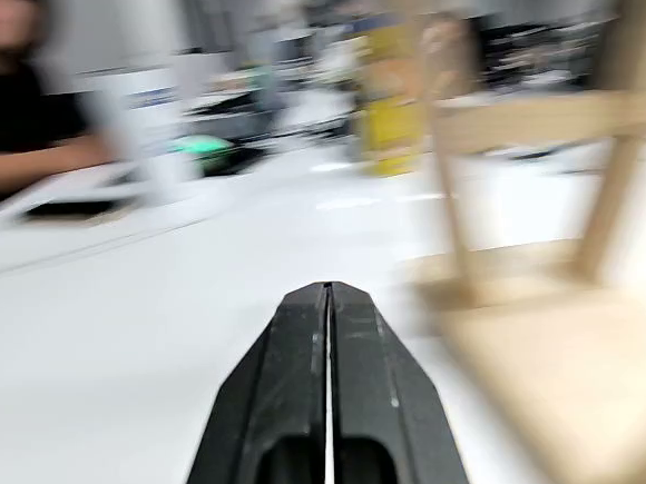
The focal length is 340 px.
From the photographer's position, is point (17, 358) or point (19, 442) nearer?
point (19, 442)

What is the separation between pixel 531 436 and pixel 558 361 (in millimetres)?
42

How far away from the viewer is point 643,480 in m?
0.121

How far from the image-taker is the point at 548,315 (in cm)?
20.7

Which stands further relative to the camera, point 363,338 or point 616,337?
point 616,337

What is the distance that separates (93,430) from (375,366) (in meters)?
0.199

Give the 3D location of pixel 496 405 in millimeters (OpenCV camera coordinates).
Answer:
(96, 90, 180)

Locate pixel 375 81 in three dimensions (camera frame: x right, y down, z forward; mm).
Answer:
(74, -222, 491)

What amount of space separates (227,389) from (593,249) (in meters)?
0.267

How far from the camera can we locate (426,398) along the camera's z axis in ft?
0.186

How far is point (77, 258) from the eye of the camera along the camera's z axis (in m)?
0.359

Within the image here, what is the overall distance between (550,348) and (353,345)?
0.175 meters

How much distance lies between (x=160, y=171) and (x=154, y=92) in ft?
0.315

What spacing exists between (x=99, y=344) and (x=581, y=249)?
1.153 ft

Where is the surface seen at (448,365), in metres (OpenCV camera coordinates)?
(0.078, 0.077, 0.205)

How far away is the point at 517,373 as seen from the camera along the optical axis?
172 millimetres

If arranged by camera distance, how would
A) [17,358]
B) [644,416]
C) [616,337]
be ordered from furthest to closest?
[17,358] > [616,337] > [644,416]

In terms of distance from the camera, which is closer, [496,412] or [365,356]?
[365,356]

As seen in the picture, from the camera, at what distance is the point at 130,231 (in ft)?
1.359

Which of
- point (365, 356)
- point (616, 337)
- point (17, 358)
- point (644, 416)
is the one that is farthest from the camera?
point (17, 358)

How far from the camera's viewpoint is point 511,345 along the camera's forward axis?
189 mm

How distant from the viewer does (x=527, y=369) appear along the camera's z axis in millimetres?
173

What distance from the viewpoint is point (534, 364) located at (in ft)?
0.578
